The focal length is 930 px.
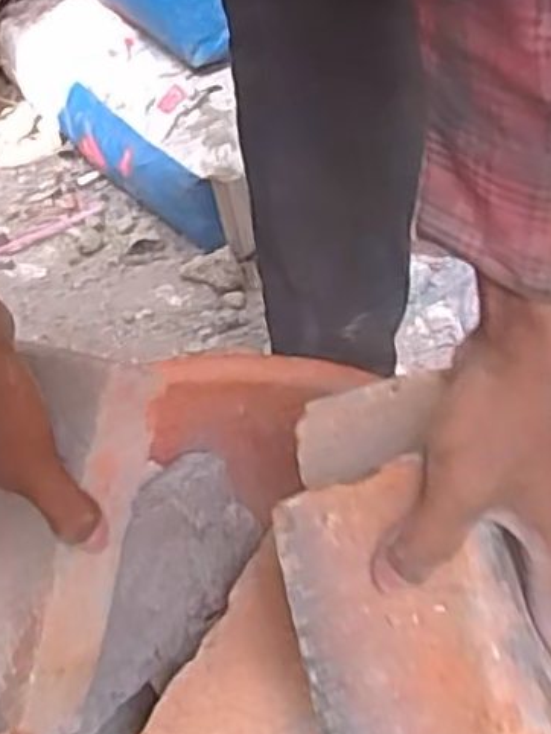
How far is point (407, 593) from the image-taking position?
39.7cm

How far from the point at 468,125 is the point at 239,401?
13.25 inches

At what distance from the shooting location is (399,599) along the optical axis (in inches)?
15.72

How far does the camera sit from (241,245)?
2.963ft

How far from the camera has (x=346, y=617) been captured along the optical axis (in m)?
0.415

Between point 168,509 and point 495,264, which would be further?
point 168,509

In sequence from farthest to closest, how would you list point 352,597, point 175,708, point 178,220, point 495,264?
point 178,220 → point 175,708 → point 352,597 → point 495,264

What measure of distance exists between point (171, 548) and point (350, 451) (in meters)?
0.173

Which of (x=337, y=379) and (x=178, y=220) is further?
(x=178, y=220)

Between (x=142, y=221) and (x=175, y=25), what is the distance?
0.202 metres

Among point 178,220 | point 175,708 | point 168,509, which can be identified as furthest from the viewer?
point 178,220

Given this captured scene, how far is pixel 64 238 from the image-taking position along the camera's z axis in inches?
38.25

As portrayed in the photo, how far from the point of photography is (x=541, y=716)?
385 mm

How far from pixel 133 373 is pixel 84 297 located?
489mm

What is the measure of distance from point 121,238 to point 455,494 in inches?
26.10

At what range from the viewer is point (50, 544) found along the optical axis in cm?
44.0

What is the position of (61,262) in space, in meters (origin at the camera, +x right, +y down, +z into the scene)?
(-0.221, -0.108, 0.949)

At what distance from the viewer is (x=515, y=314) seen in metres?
0.370

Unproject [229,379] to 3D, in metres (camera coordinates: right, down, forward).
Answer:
(-0.033, 0.008, 0.641)

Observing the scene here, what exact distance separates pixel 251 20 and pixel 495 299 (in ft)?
0.746

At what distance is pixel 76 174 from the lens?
41.61 inches

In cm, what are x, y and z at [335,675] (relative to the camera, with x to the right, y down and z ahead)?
(2.6, 13.4, 41.6)

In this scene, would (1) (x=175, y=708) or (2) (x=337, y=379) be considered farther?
(2) (x=337, y=379)
